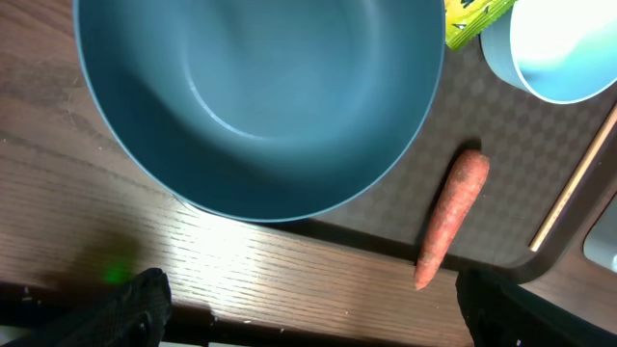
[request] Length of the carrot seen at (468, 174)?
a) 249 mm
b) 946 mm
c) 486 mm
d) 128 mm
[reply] d)
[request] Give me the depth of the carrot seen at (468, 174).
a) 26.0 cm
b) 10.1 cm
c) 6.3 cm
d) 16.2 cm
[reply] a)
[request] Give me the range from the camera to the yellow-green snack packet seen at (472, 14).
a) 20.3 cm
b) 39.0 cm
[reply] a)
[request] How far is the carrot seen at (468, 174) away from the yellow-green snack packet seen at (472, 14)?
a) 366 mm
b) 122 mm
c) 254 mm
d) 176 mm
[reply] b)
